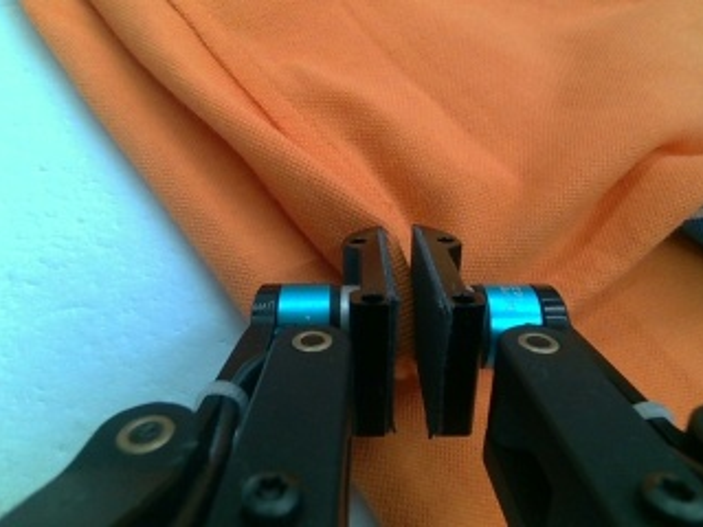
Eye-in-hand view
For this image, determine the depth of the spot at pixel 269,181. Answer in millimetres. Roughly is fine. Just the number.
105
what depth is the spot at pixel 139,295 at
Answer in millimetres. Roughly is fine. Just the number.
106
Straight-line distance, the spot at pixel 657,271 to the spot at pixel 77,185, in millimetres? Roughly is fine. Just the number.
157
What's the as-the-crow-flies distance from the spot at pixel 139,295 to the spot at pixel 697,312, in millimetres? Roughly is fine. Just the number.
145
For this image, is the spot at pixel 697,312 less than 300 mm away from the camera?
Yes
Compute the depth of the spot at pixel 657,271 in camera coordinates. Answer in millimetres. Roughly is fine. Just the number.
136
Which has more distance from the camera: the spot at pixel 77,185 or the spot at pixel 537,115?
spot at pixel 537,115
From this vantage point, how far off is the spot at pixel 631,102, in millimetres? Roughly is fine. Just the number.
158
